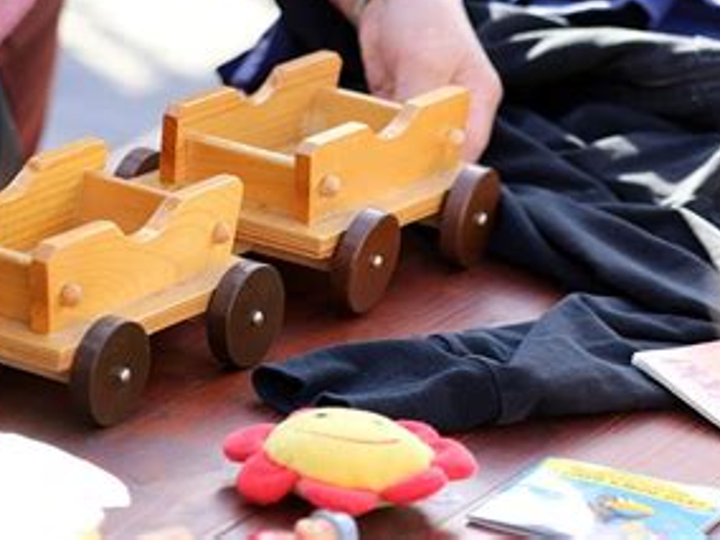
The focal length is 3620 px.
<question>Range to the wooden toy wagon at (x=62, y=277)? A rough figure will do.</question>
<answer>around 188 cm</answer>
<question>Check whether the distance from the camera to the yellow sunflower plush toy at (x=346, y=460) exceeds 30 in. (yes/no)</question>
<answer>yes</answer>
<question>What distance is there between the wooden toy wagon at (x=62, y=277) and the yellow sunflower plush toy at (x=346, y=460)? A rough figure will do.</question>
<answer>around 19 cm</answer>
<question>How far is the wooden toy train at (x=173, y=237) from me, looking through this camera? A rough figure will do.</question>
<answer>around 195 cm</answer>
